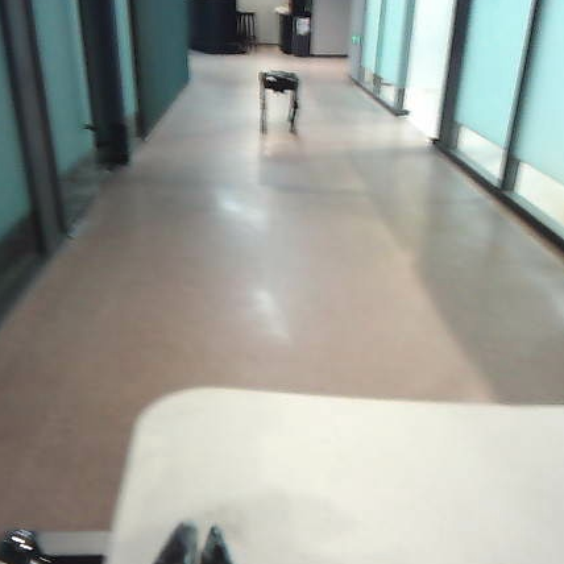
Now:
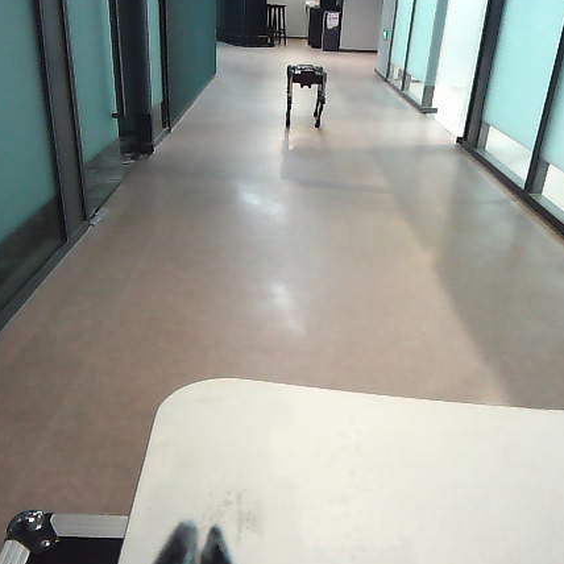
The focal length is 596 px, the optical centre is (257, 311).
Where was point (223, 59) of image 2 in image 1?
[195, 68]
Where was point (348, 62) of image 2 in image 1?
[320, 67]
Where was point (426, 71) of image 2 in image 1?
[397, 74]
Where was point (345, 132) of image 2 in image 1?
[321, 136]
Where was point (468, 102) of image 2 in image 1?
[440, 103]
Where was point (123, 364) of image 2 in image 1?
[107, 377]
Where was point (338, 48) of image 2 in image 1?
[309, 53]
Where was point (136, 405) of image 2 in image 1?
[122, 418]
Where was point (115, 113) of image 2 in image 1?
[89, 126]
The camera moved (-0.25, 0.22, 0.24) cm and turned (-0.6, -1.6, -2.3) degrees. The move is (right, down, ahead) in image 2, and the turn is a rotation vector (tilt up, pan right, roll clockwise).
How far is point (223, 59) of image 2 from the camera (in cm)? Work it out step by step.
Match in image 1: (195, 68)
Lens distortion: small
With the camera's turn undone = (195, 68) rotated by (0.6, 1.6, 2.3) degrees = (221, 59)
Shift in x = 221 - 223 = -2 px, too small to triangulate
Depth by eye ≈ 525.1 cm
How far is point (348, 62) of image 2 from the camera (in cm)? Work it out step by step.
Match in image 1: (320, 67)
Lens distortion: small
With the camera's turn undone = (320, 67) rotated by (0.6, 1.6, 2.3) degrees = (347, 62)
Shift in x = 347 - 348 = -1 px, too small to triangulate
Depth by eye ≈ 544.8 cm
